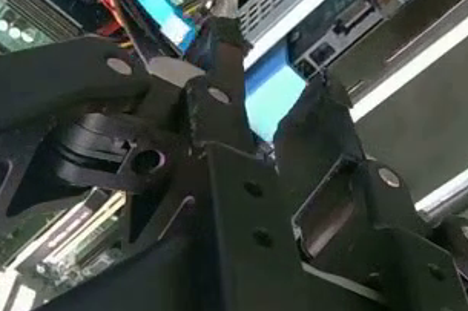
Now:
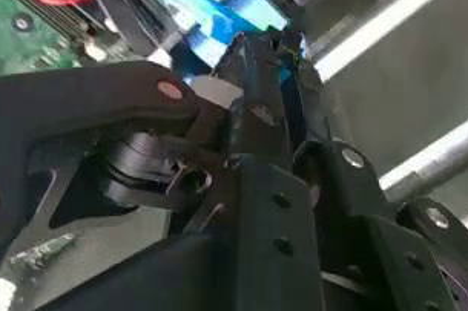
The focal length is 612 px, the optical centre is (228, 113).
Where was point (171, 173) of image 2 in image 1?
moved
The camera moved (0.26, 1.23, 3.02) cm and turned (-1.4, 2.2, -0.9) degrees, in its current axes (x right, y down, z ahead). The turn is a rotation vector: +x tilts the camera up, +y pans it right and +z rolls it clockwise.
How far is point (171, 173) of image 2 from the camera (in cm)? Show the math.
Same point in image 1: it moved, so can't triangulate
Depth ~ 10.9 cm
